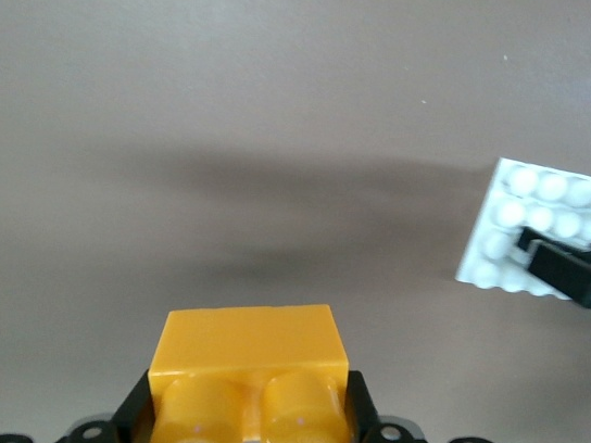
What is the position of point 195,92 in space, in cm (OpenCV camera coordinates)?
(-8.1, -10.3, 33.6)

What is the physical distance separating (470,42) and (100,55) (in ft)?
0.984

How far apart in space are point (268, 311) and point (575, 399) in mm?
543

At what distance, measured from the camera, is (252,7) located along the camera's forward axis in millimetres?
323

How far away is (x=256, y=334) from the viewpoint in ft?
0.474

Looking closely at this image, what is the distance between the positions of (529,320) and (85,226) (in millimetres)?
467

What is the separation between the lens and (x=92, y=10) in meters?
0.306

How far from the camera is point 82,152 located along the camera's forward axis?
13.24 inches

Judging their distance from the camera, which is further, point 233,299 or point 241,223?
point 233,299

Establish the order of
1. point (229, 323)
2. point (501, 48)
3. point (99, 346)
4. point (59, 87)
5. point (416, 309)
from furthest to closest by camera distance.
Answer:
point (416, 309), point (99, 346), point (501, 48), point (59, 87), point (229, 323)

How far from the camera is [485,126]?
15.17 inches

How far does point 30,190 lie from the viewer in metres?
0.339

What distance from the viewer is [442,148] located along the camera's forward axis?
38.5 centimetres

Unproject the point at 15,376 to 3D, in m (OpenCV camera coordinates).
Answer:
(-0.271, 0.150, 0.392)

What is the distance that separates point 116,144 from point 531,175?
0.354 metres

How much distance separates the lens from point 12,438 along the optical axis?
104 millimetres

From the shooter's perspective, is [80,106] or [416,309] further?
[416,309]
